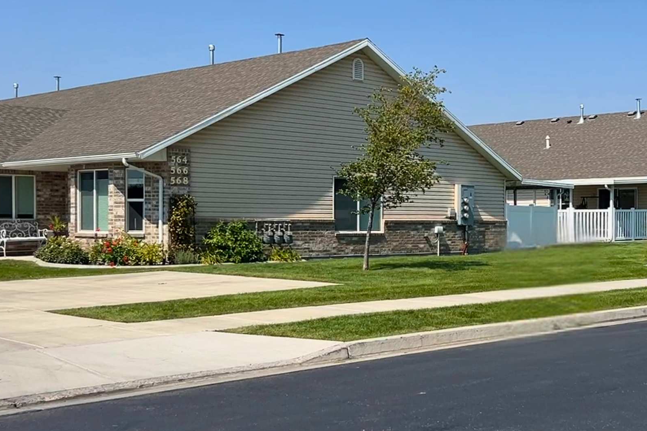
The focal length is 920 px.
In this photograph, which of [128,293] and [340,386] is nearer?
[340,386]

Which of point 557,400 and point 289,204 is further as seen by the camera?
point 289,204

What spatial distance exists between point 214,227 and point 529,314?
2074 cm

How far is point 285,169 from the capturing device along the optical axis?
26.0m

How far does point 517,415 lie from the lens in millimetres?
7718

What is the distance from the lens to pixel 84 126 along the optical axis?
28.1 metres

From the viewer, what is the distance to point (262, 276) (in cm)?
2011

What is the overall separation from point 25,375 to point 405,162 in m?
12.5

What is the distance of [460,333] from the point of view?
12191 mm

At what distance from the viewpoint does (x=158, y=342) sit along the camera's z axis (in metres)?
11.4

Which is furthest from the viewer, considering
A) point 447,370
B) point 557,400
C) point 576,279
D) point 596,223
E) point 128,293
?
point 128,293

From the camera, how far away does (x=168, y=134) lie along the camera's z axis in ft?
76.0

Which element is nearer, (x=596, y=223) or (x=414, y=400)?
(x=596, y=223)

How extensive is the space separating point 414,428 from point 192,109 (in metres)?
19.2

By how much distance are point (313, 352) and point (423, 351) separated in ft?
4.95

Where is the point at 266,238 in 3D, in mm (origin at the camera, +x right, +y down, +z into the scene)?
(-1562, 633, 25200)

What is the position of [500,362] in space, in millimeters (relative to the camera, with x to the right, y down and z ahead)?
(1989, 1661, 10376)

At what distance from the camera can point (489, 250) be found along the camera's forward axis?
4644 mm

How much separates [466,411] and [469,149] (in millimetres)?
23848

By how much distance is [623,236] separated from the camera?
36336 mm

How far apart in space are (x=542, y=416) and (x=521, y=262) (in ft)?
14.6

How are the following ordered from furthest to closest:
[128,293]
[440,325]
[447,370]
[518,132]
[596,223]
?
[518,132] → [128,293] → [440,325] → [447,370] → [596,223]

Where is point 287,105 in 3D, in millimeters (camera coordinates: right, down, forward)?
(-1030, -3109, 25999)
